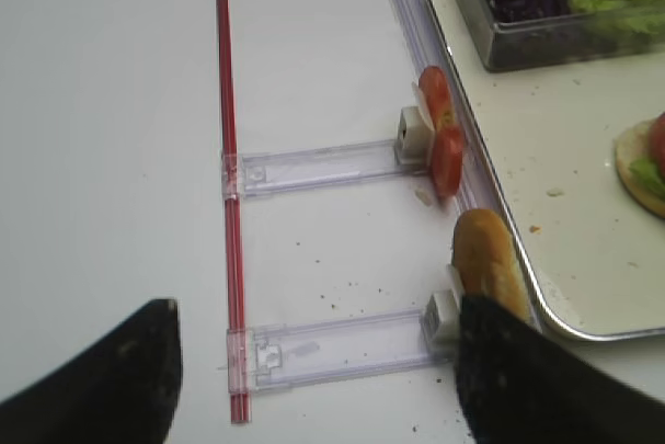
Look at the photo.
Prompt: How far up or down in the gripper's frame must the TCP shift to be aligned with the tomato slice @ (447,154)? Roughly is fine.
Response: Down: 2 centimetres.

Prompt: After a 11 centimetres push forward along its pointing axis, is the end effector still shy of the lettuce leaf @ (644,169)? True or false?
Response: True.

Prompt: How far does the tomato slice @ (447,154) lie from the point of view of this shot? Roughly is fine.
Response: 34 centimetres.

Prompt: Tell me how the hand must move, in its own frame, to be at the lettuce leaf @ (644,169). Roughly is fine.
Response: Right: 22 centimetres, then down: 4 centimetres, then forward: 24 centimetres.

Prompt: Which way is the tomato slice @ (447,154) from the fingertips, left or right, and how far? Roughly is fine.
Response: Right: 9 centimetres.

